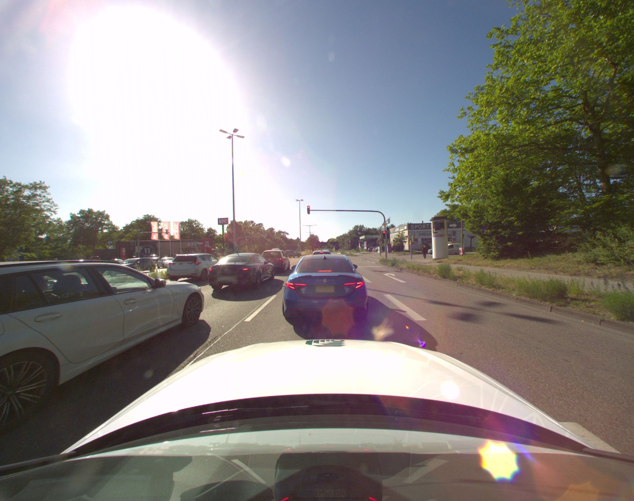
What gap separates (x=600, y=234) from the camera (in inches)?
363

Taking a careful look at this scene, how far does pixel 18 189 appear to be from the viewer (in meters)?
21.7

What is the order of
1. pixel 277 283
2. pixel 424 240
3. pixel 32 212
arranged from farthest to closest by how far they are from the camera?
pixel 424 240 > pixel 32 212 > pixel 277 283

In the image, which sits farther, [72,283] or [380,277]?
[380,277]

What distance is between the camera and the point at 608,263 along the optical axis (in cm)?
892

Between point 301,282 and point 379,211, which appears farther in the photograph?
point 379,211

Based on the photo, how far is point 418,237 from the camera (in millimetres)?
54489

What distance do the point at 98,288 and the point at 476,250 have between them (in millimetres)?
18705

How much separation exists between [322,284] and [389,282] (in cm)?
723

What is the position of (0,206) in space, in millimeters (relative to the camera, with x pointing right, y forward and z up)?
(-24489, 19059, 3382)

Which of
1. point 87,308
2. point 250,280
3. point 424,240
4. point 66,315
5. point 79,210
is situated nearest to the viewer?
point 66,315

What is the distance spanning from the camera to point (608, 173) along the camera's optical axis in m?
11.4

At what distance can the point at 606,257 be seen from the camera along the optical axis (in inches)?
343

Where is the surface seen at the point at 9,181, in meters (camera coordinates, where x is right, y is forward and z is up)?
(-25.43, 20.34, 5.62)

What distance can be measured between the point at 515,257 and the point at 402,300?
455 inches

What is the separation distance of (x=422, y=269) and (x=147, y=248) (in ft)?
249

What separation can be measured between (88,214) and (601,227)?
4345 inches

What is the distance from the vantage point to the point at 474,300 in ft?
22.8

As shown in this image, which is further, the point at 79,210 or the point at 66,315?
the point at 79,210

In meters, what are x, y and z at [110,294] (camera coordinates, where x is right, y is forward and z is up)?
(-2.80, 3.32, -0.59)

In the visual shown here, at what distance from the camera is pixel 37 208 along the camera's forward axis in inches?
925

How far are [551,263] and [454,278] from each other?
4.93 m

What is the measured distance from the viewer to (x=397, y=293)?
26.8 ft
